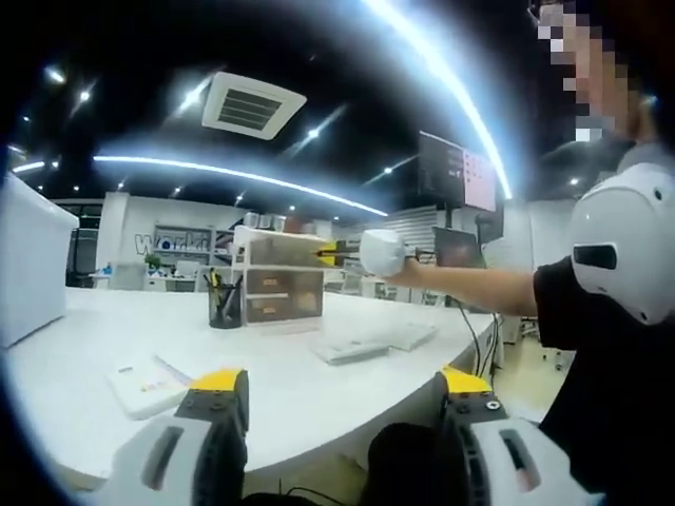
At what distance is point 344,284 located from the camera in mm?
4177

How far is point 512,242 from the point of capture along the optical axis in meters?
3.638

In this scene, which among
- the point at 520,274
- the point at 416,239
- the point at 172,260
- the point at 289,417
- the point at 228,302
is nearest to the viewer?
the point at 289,417

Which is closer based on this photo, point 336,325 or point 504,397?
point 336,325

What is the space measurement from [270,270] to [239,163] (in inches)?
145.33

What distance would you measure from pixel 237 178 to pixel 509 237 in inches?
226.52

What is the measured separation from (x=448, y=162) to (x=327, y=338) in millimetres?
1026

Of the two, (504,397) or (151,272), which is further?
(151,272)

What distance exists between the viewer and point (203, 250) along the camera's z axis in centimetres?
437.8

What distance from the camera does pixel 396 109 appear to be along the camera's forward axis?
6.936ft

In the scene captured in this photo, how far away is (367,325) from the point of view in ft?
1.858

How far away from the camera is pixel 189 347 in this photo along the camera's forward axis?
0.295 m

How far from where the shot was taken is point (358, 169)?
3.721m

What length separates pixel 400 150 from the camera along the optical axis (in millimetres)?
3031

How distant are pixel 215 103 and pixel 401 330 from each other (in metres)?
2.451

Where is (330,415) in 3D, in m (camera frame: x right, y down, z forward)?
(-0.011, 0.139, 0.176)

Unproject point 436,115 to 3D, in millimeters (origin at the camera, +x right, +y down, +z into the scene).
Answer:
(1163, -1884, 2094)
